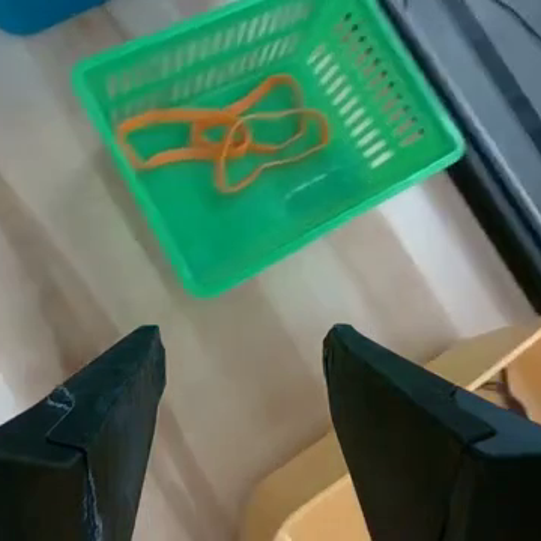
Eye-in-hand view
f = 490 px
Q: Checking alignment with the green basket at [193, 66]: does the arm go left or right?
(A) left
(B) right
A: A
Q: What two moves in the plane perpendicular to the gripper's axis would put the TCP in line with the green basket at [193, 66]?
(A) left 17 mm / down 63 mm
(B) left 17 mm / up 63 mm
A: B
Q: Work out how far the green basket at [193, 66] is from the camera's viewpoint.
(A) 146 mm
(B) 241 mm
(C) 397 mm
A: B
